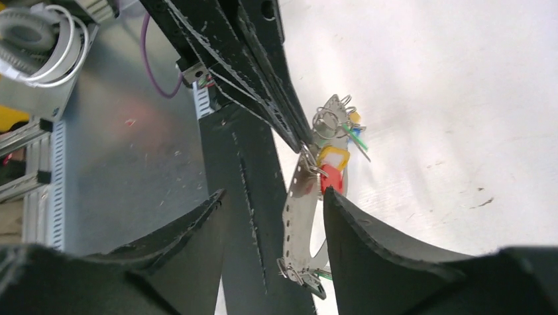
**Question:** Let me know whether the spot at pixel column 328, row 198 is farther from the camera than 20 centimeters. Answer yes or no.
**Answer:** no

